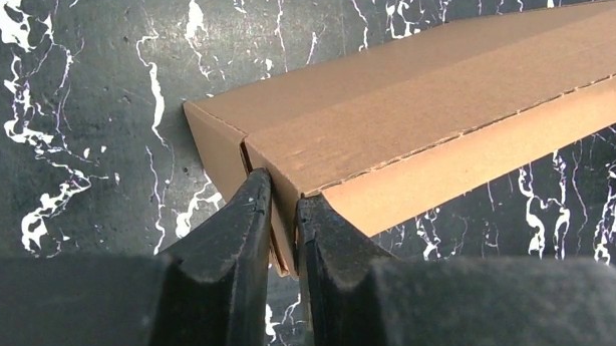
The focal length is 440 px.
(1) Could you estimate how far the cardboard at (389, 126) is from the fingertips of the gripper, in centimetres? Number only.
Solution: 4.3
